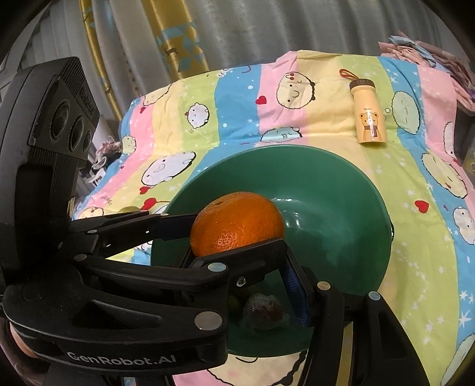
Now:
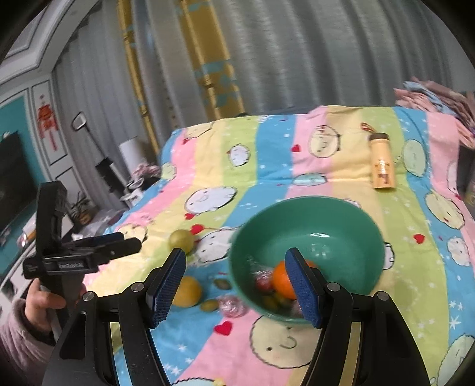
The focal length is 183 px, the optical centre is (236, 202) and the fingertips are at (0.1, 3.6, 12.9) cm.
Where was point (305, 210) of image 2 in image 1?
[271, 164]
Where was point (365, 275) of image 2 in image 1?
[356, 256]
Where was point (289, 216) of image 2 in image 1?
[250, 172]
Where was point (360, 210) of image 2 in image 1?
[347, 163]
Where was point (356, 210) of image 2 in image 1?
[342, 163]
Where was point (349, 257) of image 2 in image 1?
[333, 230]
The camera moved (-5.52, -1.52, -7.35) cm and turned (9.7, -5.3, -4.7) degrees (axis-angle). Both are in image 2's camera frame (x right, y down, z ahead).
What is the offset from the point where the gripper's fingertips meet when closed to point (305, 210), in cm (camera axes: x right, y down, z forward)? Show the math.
Same point in image 1: (271, 164)
Lens distortion: too large to triangulate
Estimated depth ≈ 29.3 cm
Right of the camera ≈ 11.6 cm
Down from the camera ≈ 1.2 cm
Offset = (right, down, depth) - fingertips = (11.6, 1.2, 29.3) - (0.1, 3.6, 12.9) = (11.5, -2.4, 16.4) cm
Between the fingers? no
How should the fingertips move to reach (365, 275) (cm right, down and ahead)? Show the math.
Same point in image 1: (356, 256)
Lens distortion: too large to triangulate
Estimated depth ≈ 19.0 cm
Right of the camera ≈ 17.6 cm
Down from the camera ≈ 9.9 cm
Offset = (right, down, depth) - fingertips = (17.6, 9.9, 19.0) - (0.1, 3.6, 12.9) = (17.5, 6.3, 6.1) cm
Between the fingers? no
